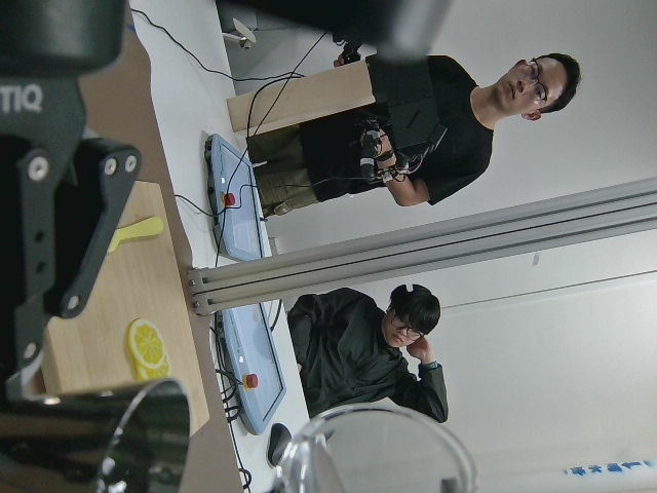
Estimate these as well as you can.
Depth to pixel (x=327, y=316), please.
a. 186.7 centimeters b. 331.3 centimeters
a.
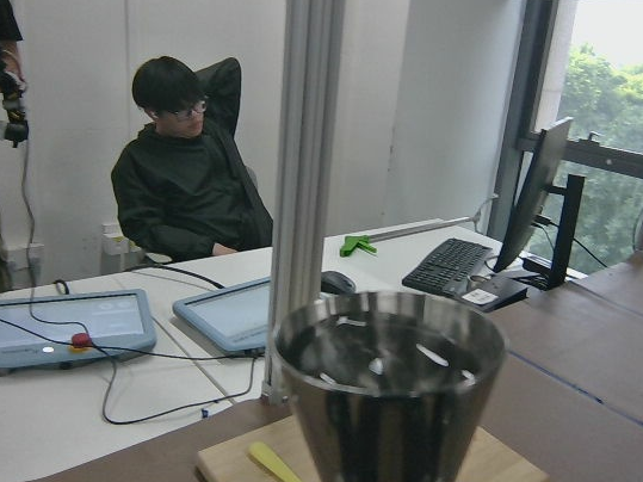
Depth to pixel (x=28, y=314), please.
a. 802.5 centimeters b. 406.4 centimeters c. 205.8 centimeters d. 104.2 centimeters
d.
